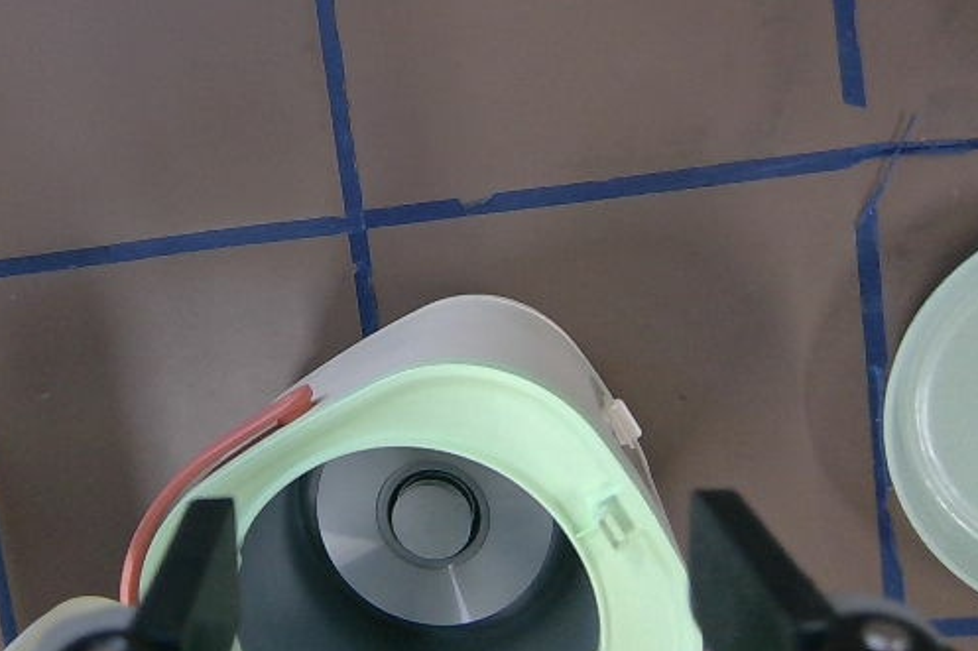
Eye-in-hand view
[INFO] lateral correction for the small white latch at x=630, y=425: right
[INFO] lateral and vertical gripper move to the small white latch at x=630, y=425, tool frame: right 85 mm and down 55 mm
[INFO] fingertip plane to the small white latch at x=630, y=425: 210 mm
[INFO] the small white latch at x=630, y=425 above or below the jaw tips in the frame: above
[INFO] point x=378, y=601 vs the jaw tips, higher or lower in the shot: lower
